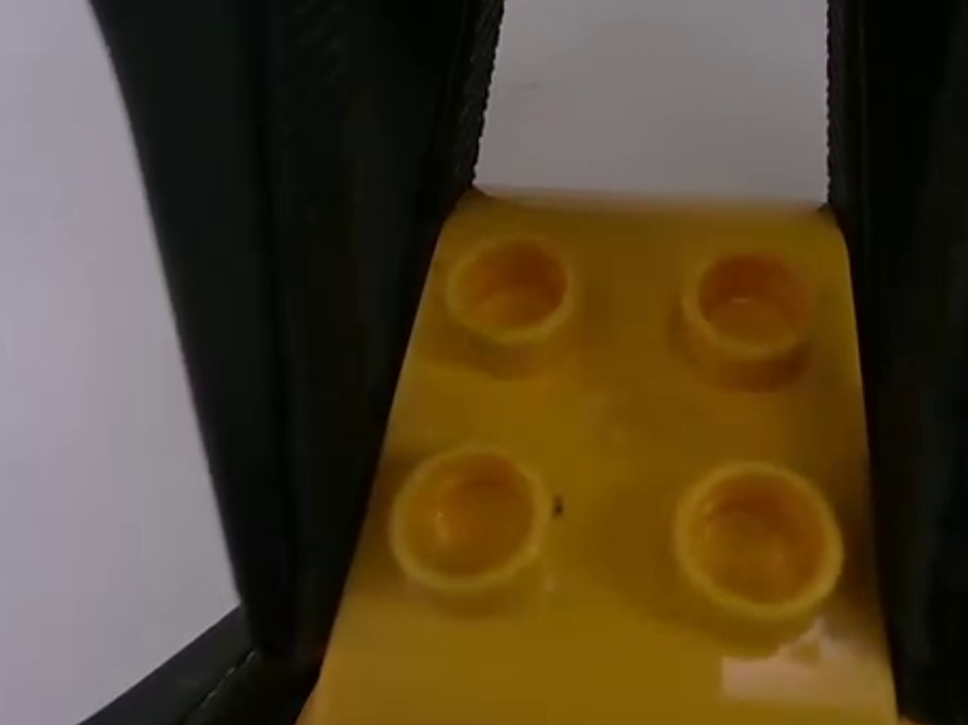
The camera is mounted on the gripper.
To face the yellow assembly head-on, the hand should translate 0.001 m right and 0.040 m up.
